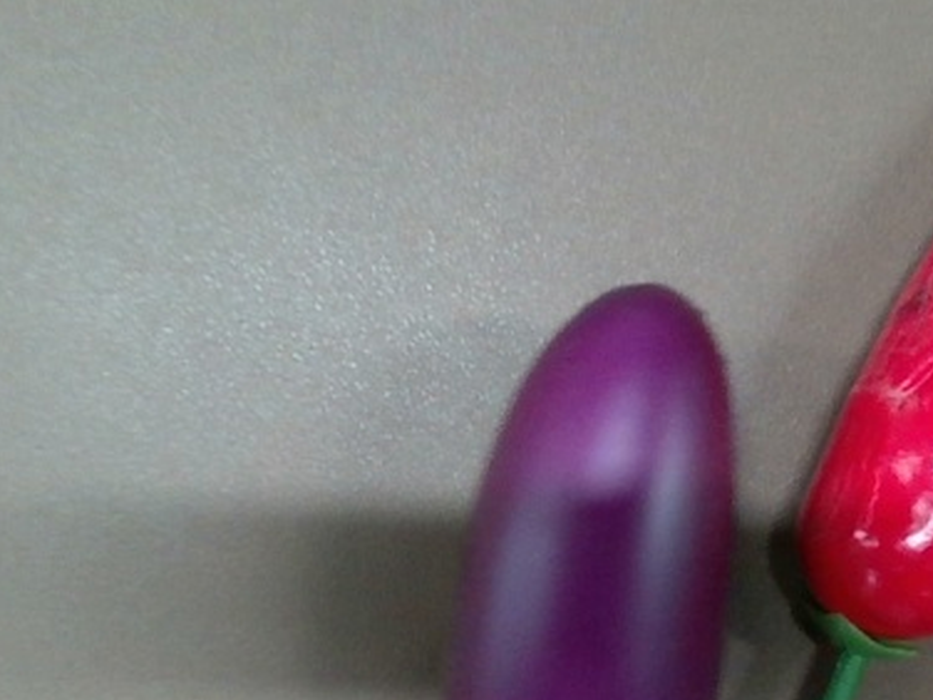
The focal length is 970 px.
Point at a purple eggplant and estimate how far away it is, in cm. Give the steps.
Pixel: (589, 626)
Endpoints: (452, 670), (715, 683)
Size in the image = √((715 − 452)² + (683 − 670)²) = 263 px
Actual size ≈ 3.8 cm
Distance from the camera = focal length × actual size / size in the image = 970 × 3.8 / 263 = 14.0 cm
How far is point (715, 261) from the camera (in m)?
0.16
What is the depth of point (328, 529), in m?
0.16
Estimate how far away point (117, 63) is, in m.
0.15
